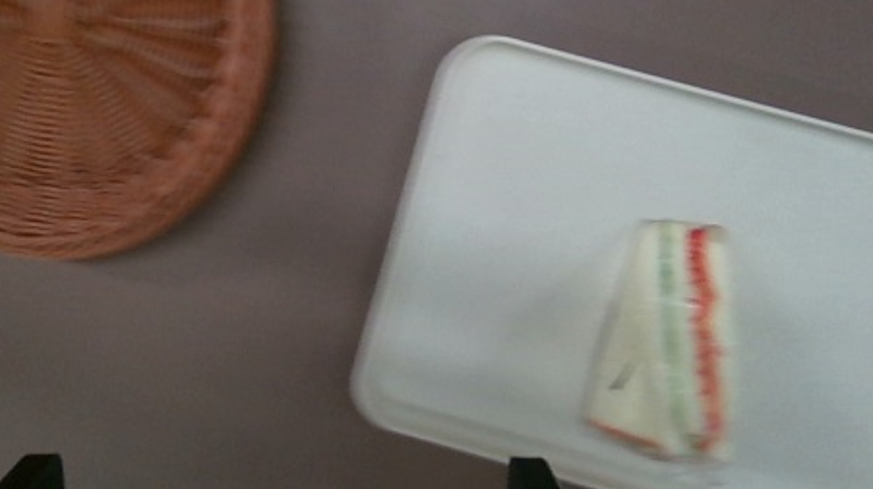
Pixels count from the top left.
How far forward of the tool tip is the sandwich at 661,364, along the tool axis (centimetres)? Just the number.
30.6
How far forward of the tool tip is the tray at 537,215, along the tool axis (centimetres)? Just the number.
31.5
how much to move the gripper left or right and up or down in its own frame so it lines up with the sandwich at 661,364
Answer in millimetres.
215 right, then 90 down
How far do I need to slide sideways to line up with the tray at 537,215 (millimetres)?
133 right
